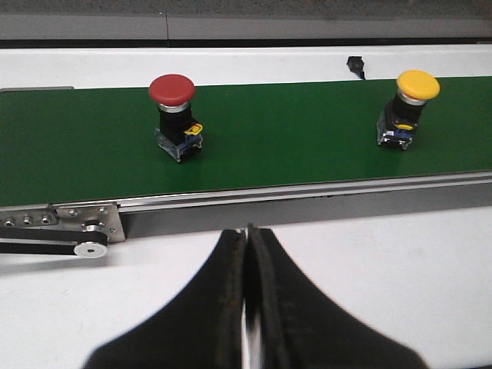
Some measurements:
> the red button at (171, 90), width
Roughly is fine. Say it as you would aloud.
thirty-eight millimetres
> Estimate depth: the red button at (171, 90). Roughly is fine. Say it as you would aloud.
three hundred fifteen millimetres
